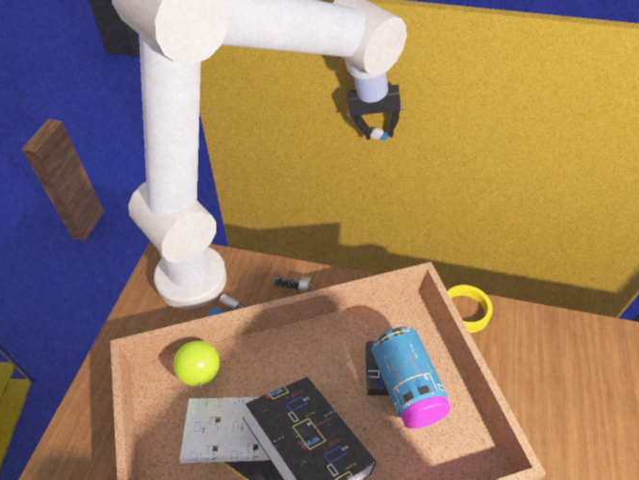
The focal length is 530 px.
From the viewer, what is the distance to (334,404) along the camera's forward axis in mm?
906

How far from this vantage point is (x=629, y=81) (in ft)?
3.33

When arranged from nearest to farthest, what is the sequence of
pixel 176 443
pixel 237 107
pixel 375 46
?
1. pixel 176 443
2. pixel 375 46
3. pixel 237 107

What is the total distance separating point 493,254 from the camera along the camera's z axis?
4.835ft

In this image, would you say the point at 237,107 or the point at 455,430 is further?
the point at 237,107

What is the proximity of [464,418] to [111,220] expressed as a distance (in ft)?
6.45

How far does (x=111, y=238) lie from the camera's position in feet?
7.64

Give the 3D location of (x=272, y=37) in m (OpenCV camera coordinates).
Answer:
(-0.070, -0.301, 0.780)

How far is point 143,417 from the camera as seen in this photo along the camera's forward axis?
88.9cm

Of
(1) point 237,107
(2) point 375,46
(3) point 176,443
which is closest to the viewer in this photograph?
(3) point 176,443

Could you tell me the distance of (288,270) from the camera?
1.09 m

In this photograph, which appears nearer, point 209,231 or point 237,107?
point 209,231

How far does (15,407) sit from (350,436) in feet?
5.09

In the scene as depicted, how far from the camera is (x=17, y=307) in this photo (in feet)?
6.89

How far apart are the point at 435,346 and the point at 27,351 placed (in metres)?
1.68

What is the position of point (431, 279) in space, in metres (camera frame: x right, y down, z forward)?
(0.210, 0.074, 0.993)

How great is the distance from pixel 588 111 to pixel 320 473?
87.4 cm

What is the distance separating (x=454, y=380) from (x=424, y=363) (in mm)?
133

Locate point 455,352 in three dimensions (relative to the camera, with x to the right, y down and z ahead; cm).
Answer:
(24.7, 20.4, 95.7)

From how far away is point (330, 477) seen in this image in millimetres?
730

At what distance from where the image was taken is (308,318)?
101.1 centimetres

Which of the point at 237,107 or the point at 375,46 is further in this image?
the point at 237,107

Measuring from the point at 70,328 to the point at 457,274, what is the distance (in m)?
1.49
